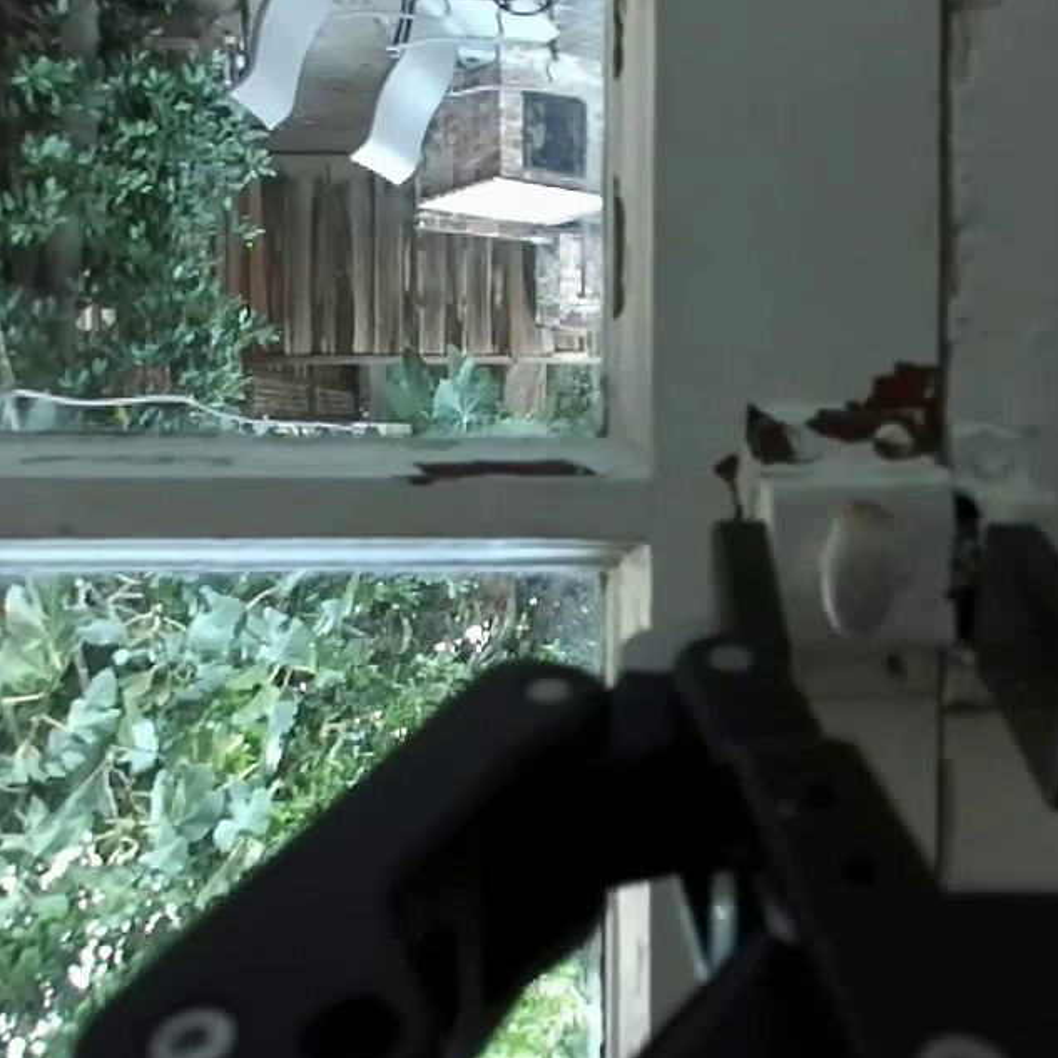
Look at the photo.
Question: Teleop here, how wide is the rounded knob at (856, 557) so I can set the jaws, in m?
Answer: Approx. 0.014 m.

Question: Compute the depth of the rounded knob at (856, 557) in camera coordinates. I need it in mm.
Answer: Approx. 176 mm.

